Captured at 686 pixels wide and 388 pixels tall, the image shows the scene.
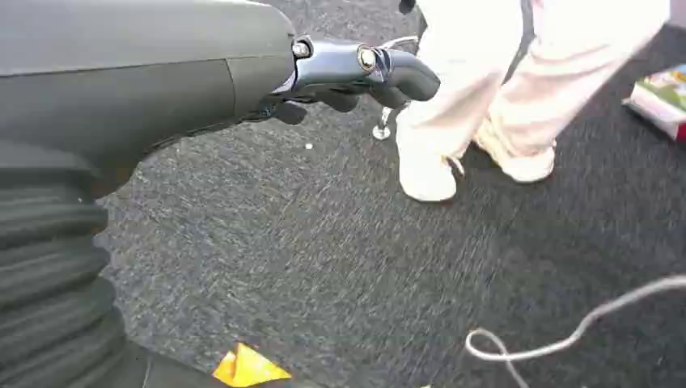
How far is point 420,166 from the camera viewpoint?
818mm

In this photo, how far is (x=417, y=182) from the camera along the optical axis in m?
0.825
